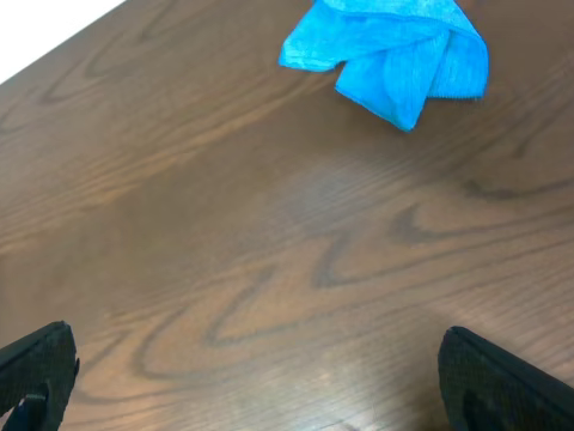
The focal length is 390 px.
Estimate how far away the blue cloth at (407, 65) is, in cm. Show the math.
True size ≈ 22.6 cm
Opposite edges: (282, 65), (488, 65)
Size in the image = 488 − 282 = 206 px
Depth = focal length × true size ÷ size in the image = 390 × 22.6 ÷ 206 = 42.8 cm
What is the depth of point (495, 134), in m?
0.38
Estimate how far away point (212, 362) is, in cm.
41.3
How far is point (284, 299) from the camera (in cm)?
40.5
